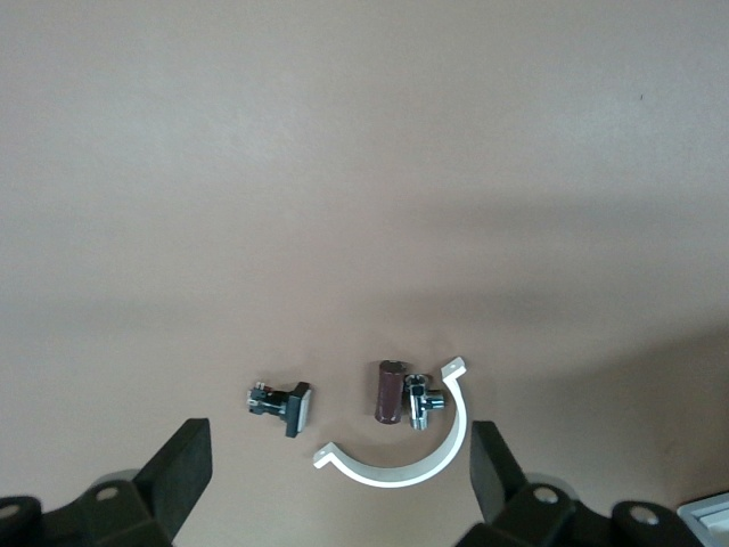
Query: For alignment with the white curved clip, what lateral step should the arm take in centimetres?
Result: 2.7 cm to the right
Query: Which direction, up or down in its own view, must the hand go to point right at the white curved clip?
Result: down
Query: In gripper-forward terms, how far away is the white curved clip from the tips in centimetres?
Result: roughly 31.7 cm
